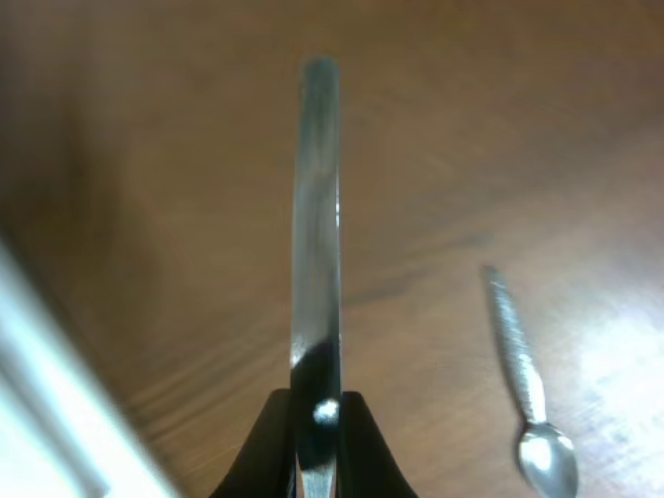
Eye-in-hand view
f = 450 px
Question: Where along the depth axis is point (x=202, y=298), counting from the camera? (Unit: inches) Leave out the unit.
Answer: 9.9

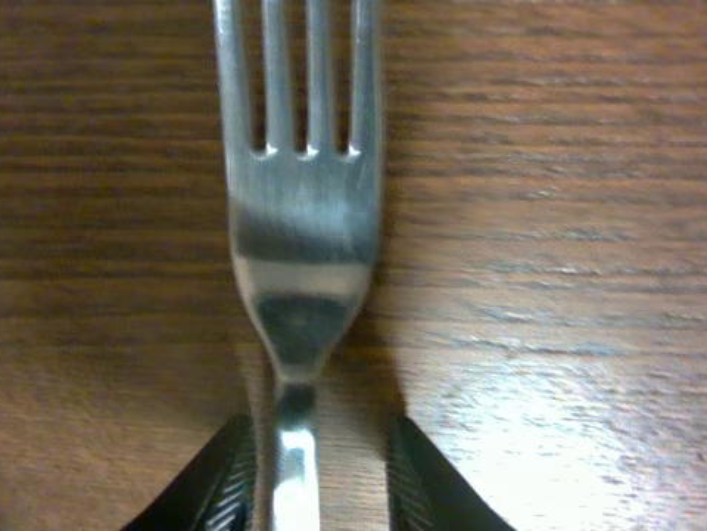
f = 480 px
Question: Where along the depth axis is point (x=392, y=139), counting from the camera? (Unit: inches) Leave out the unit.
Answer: 3.2

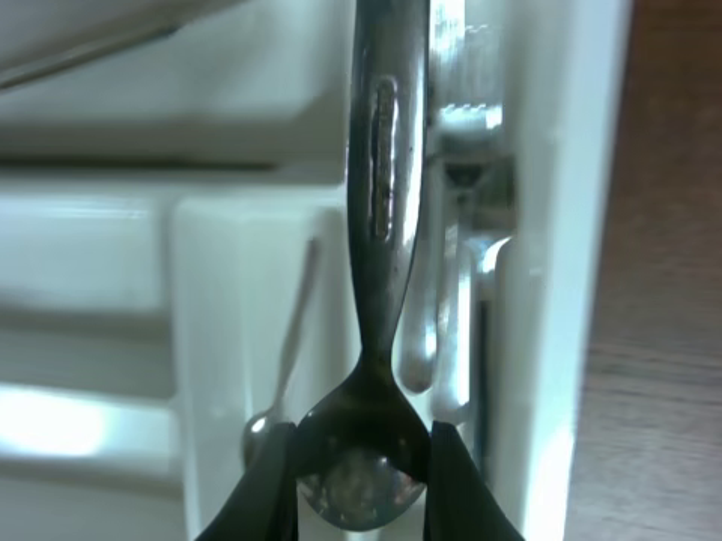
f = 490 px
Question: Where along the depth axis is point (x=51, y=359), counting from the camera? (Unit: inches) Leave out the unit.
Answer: 11.1

